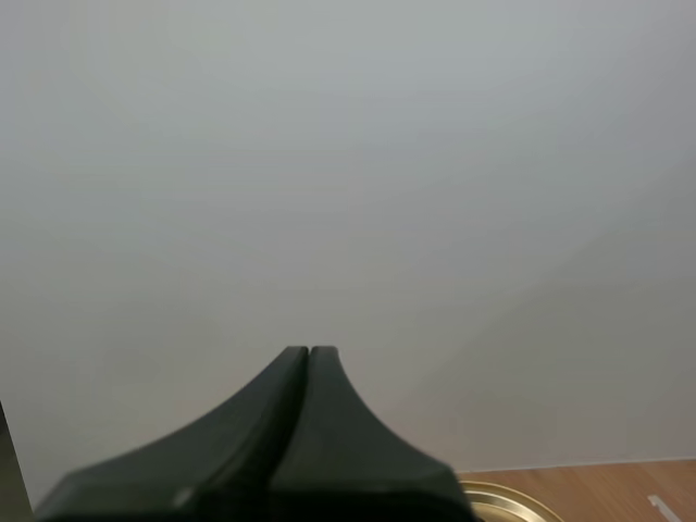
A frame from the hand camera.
**Question:** Estimate how far from the lens the spot at pixel (578, 365) is. Round it.
**Answer:** 57cm

**Question:** please estimate depth for the spot at pixel (145, 84)
Round it.
**Answer:** 51cm

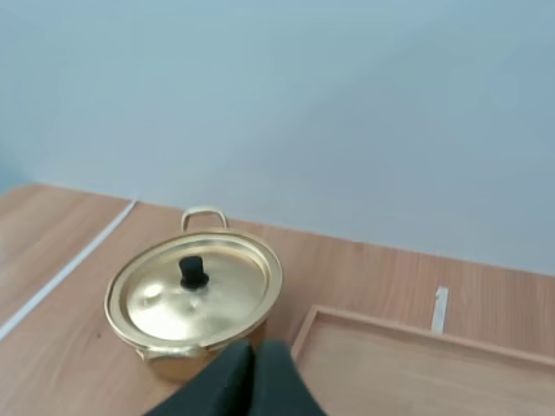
**Question:** Estimate how far from the lens the spot at pixel (389, 120) is. Round it.
**Answer:** 54cm

**Question:** please estimate depth for the spot at pixel (471, 339)
Round it.
**Answer:** 47cm

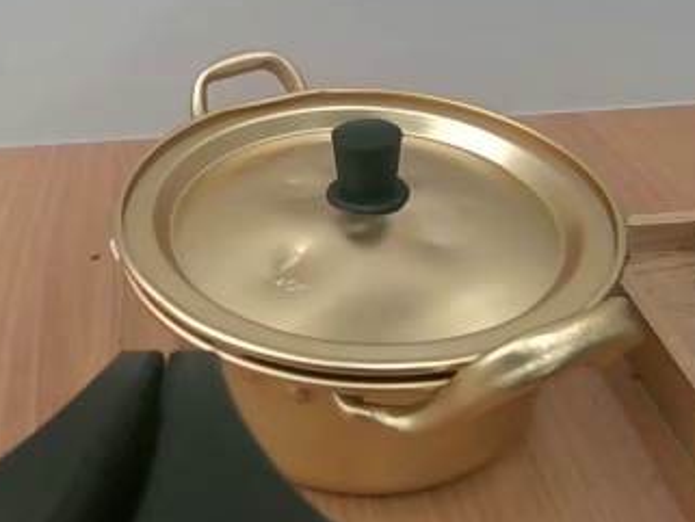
**Question:** Estimate how far from the lens the spot at pixel (477, 390) is. Round it.
**Answer:** 22cm

**Question:** please estimate depth for the spot at pixel (265, 7)
Round it.
**Answer:** 45cm

